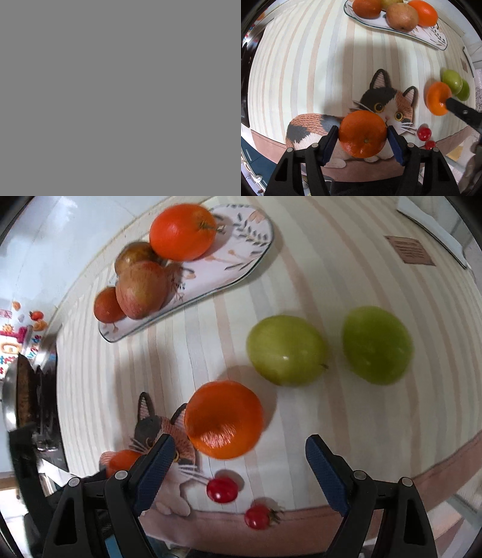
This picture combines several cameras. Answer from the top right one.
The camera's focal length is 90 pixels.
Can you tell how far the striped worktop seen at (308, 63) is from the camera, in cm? Maybe 13.9 centimetres.
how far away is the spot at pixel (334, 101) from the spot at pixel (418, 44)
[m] Straight line: 0.212 metres.
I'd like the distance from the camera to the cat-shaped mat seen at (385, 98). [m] The cat-shaped mat seen at (385, 98) sits about 0.149 metres away.
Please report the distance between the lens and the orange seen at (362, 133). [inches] 3.7 inches from the camera.
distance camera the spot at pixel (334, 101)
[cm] The depth is 14.5 centimetres.
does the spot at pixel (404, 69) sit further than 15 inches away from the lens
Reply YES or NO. NO
